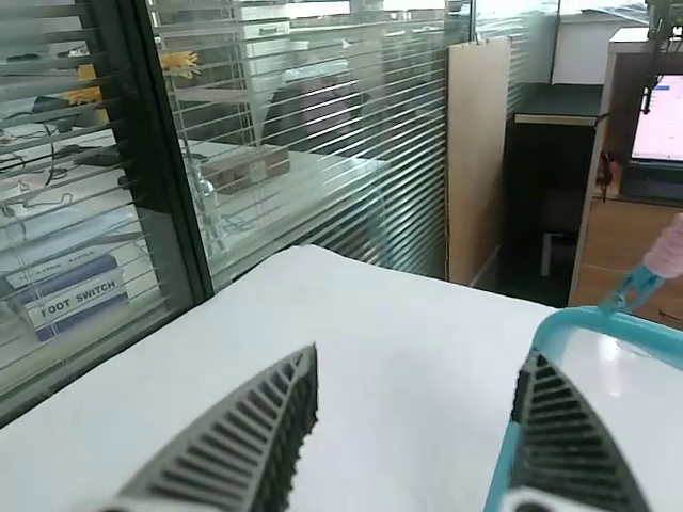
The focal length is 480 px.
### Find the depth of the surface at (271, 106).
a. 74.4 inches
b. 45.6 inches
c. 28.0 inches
c.

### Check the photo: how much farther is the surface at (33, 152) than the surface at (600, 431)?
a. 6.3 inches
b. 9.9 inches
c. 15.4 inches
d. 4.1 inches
c.

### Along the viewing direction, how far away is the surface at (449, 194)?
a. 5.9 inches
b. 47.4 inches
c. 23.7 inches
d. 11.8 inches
b.

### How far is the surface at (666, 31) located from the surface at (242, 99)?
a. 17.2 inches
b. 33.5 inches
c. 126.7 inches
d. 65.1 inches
b.

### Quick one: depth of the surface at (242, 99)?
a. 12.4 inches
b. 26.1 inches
b.

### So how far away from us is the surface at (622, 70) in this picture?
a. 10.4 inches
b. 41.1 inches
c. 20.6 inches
b.

